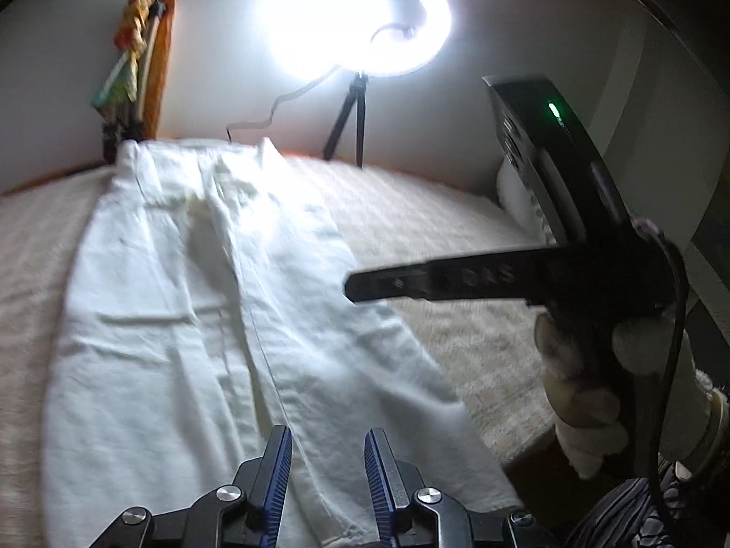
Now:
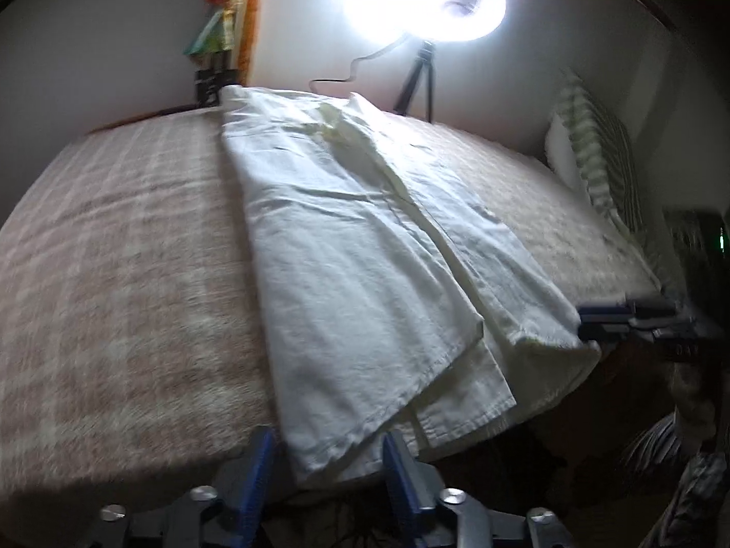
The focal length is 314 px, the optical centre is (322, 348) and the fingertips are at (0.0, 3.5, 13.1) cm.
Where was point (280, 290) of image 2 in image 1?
[49, 482]
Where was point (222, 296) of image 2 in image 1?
[25, 467]
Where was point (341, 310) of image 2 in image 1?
[100, 516]
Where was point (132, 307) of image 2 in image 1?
out of view
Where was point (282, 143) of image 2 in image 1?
[133, 232]
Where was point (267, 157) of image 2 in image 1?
[104, 260]
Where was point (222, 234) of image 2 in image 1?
[37, 379]
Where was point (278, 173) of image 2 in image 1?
[100, 290]
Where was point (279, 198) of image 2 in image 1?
[76, 339]
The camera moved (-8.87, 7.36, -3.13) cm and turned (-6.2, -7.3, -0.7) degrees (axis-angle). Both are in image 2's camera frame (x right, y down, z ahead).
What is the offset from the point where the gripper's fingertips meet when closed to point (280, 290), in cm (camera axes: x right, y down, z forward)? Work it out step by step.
Same point in image 1: (49, 482)
Lens distortion: too large to triangulate
Estimated depth ≈ 14.1 cm
Right of the camera = (x - centre x) × depth / focal length = (280 - 322) × 14.1 / 314 = -1.9 cm
Down from the camera = (y - centre y) × depth / focal length = (290 - 348) × 14.1 / 314 = -2.6 cm
From the fingertips = (right, down, depth) - fingertips = (-1.9, -2.6, 14.1) - (0.0, 3.5, 13.1) = (-1.9, -6.1, 1.0) cm
Is that point where the fingertips would close? no
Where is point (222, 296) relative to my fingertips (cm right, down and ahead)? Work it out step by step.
Same point in image 1: (25, 467)
Lens distortion: too large to triangulate
Estimated depth ≈ 15.1 cm
Right of the camera ≈ -5.0 cm
Down from the camera ≈ -2.6 cm
From the fingertips = (right, down, depth) - fingertips = (-5.0, -2.6, 15.1) - (0.0, 3.5, 13.1) = (-5.0, -6.1, 2.0) cm
Is that point where the fingertips would close? no
